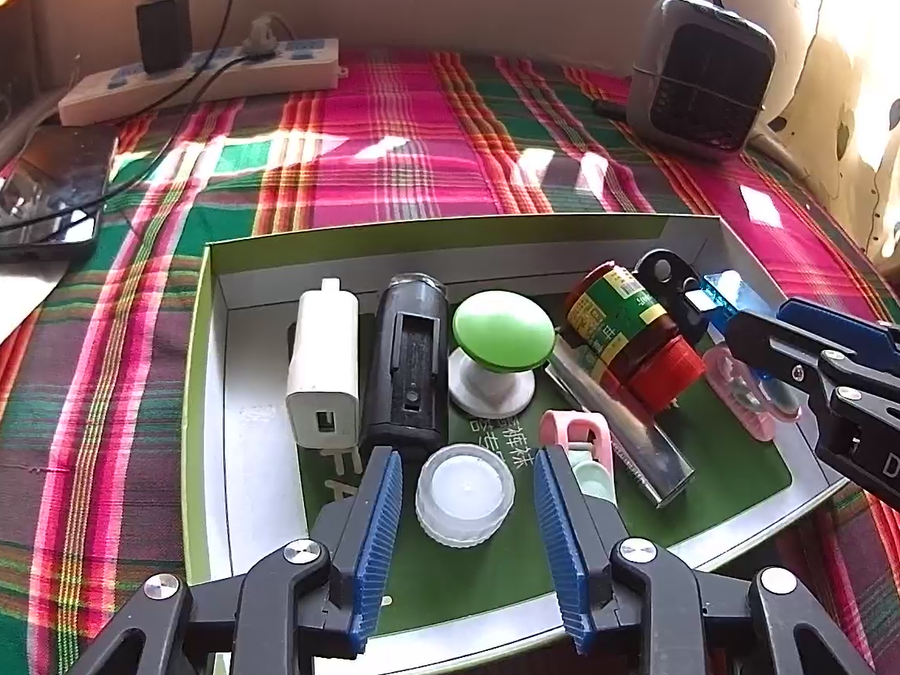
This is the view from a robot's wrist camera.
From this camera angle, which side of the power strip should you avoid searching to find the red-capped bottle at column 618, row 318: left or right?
left
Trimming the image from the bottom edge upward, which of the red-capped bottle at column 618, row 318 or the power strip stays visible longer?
the power strip
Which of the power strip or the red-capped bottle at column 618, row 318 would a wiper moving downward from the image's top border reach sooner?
the power strip
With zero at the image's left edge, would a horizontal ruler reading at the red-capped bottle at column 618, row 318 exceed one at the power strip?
yes
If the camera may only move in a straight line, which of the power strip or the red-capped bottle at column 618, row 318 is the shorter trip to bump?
the red-capped bottle
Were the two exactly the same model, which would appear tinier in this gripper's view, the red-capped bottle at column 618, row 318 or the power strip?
the power strip
